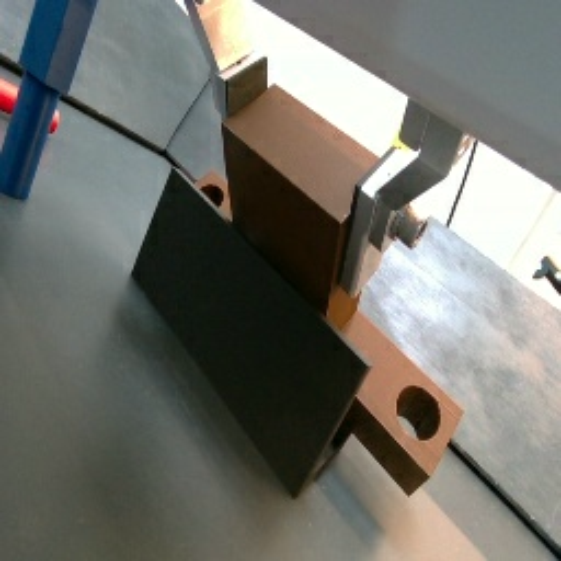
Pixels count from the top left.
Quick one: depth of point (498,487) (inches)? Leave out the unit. 11
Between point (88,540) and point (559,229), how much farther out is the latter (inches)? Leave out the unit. 16
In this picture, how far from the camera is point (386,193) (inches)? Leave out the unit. 4
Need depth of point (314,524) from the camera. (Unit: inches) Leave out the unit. 5
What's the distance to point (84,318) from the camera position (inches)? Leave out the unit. 5
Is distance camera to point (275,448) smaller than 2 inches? no
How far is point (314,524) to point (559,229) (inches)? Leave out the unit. 22
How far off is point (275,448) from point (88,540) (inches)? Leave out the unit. 3
